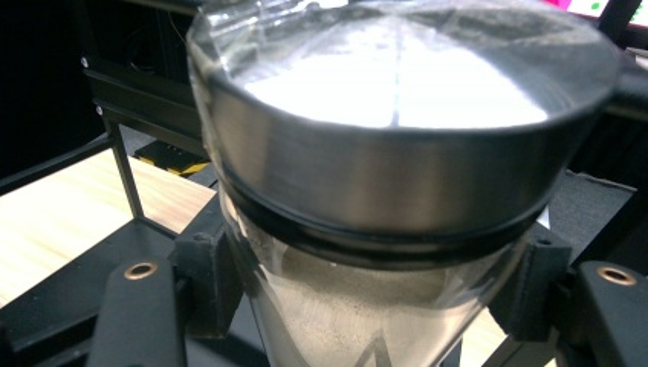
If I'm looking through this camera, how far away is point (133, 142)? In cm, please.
169.7 centimetres
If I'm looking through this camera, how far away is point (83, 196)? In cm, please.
44.9 centimetres
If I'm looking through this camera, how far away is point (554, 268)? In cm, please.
7.2 centimetres
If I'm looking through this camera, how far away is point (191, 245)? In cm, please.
7.1 centimetres
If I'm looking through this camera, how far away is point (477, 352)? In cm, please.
33.1 centimetres
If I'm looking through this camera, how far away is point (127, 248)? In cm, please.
37.1 centimetres
